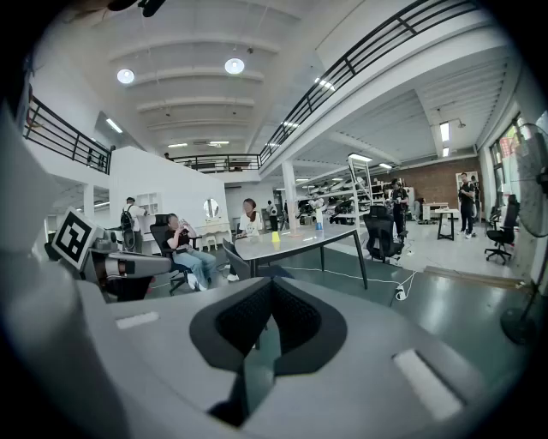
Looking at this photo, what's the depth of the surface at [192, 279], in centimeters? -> Approximately 149.1 centimeters
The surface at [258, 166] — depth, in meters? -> Approximately 6.072 meters
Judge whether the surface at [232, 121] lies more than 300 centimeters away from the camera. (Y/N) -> Y
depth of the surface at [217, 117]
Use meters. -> Approximately 5.647 meters
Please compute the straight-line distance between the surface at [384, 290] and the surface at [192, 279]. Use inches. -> Approximately 94.7 inches
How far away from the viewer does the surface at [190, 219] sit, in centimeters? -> Approximately 348.2 centimeters
